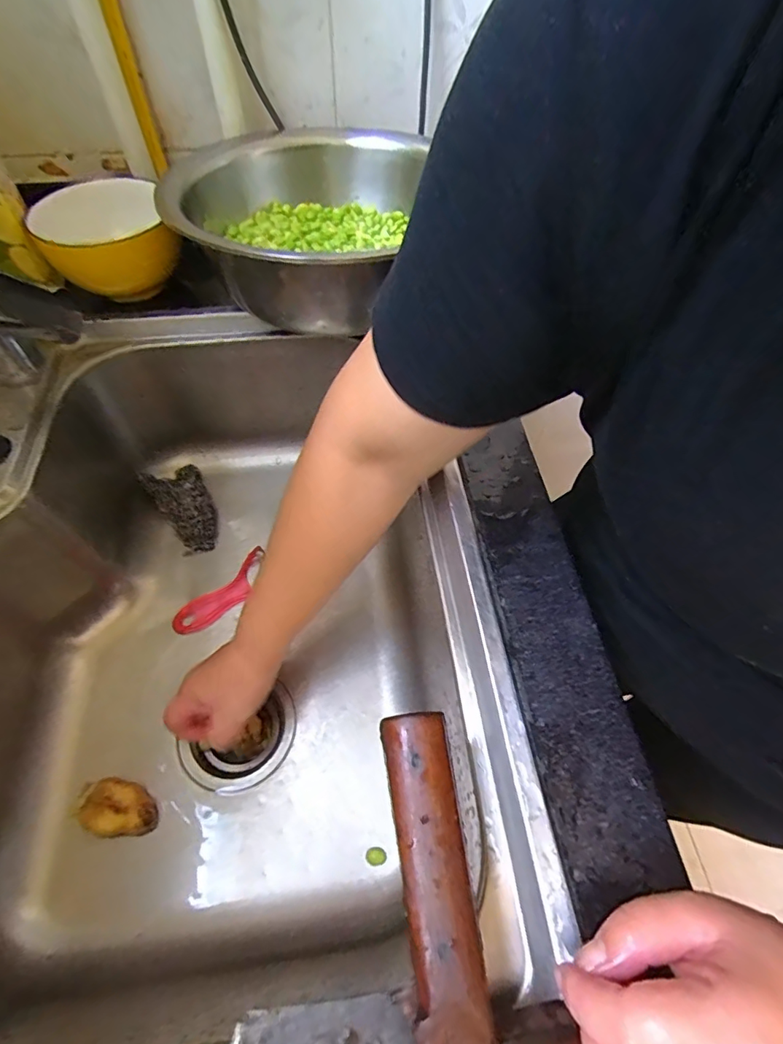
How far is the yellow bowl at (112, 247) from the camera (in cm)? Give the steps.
Opposite edges: (32, 239), (178, 239)
True size ≈ 14.9 cm
Size in the image = 178 - 32 = 146 px
Focal length ≈ 480 px
Depth = focal length · true size / size in the image = 480 · 14.9 / 146 = 49.0 cm
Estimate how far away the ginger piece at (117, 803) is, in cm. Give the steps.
Opposite edges: (75, 811), (159, 811)
True size ≈ 7.0 cm
Size in the image = 159 - 75 = 84 px
Depth = focal length · true size / size in the image = 480 · 7.0 / 84 = 40.0 cm
